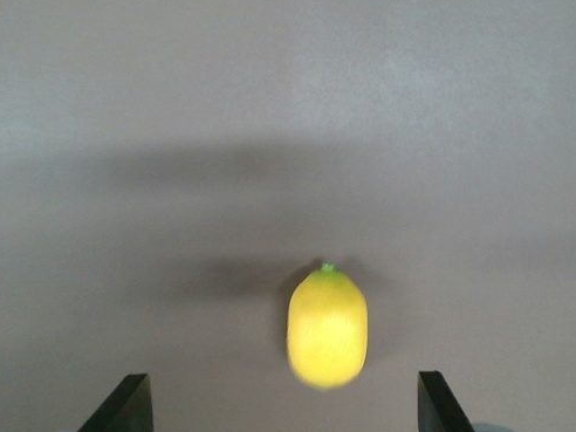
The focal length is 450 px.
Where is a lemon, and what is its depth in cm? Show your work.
Position in the image: (326, 328)
Endpoints: (327, 261), (327, 389)
Span in the image = 389 - 261 = 128 px
True span ≈ 9.2 cm
Depth = focal length * true span / span in the image = 450 * 9.2 / 128 = 32.3 cm
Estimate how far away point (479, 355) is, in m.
0.370
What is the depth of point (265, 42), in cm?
33.5
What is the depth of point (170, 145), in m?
0.348
